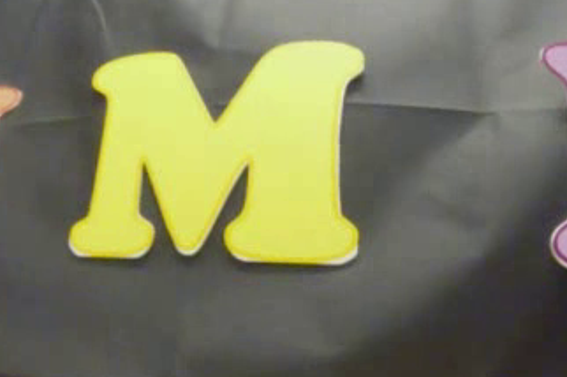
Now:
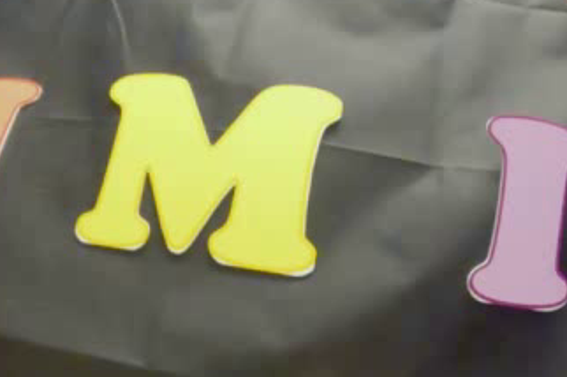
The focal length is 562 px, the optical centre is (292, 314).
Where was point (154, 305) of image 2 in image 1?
[170, 321]
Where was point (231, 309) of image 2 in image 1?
[263, 314]
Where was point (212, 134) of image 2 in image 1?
[213, 110]
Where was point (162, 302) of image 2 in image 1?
[180, 315]
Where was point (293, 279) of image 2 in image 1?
[334, 268]
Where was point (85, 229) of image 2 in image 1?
[80, 240]
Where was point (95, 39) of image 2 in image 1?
[74, 32]
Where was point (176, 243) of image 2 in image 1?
[188, 243]
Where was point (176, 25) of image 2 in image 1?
[160, 1]
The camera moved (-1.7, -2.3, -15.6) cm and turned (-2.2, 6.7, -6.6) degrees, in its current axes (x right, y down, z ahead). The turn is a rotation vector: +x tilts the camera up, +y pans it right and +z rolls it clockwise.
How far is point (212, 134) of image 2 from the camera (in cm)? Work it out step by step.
Same point in image 1: (213, 110)
Lens distortion: too large to triangulate
Depth ≈ 77.4 cm
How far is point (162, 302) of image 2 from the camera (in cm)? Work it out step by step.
Same point in image 1: (180, 315)
Lens distortion: small
With the camera's turn undone = (180, 315) rotated by (2.2, -6.7, 6.6) degrees = (112, 276)
Parallax in x = 112 - 162 = -50 px
Pixels from centre = 112 - 292 = -180 px
Depth = (focal length × move right - pixels from centre × move ahead) / parallax = (562 × (-1.7) - (-180) × (-15.6)) / (-50) = (-955.4 - 2808) / (-50) = -3763.4 / (-50) = 75.3 cm
